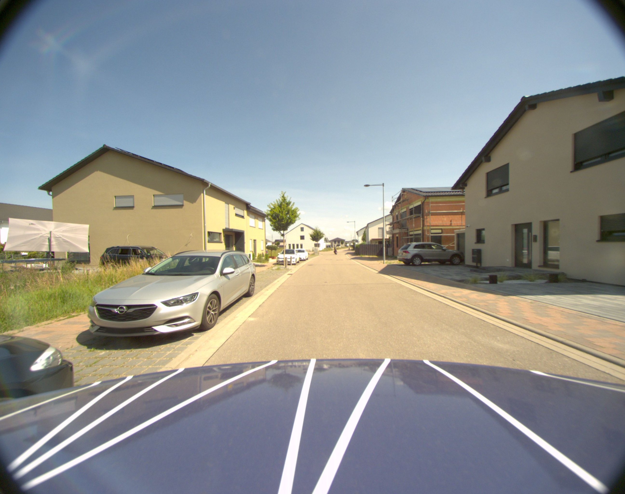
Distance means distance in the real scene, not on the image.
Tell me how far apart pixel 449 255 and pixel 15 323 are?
18.8 metres

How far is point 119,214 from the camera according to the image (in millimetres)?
15963

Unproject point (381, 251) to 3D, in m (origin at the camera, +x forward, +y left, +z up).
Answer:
(34.07, -10.49, -0.26)

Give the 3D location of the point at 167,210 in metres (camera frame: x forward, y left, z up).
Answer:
(15.68, 10.44, 2.79)

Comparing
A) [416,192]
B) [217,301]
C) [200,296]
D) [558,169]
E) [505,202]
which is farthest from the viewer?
[416,192]

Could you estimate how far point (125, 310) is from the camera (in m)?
3.26

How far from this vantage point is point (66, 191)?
639 inches

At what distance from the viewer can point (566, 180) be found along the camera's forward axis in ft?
27.2

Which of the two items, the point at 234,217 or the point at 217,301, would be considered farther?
the point at 234,217

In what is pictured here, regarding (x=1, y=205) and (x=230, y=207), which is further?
(x=1, y=205)

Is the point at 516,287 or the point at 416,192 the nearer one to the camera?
the point at 516,287

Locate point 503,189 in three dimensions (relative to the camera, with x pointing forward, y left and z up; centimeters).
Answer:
(1371, -1187, 375)

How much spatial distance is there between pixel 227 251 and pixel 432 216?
61.8 ft

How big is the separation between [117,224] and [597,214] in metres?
25.4

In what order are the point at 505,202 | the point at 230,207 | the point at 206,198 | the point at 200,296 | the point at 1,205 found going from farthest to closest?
the point at 1,205
the point at 230,207
the point at 206,198
the point at 505,202
the point at 200,296

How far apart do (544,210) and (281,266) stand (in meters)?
16.4

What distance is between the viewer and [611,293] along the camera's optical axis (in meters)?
6.32

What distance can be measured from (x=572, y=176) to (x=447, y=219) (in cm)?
1205

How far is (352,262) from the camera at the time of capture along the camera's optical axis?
879 inches

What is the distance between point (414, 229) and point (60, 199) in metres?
29.9

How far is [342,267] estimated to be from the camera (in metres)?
17.6

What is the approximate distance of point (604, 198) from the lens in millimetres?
7150

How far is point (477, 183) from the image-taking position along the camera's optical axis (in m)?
13.2
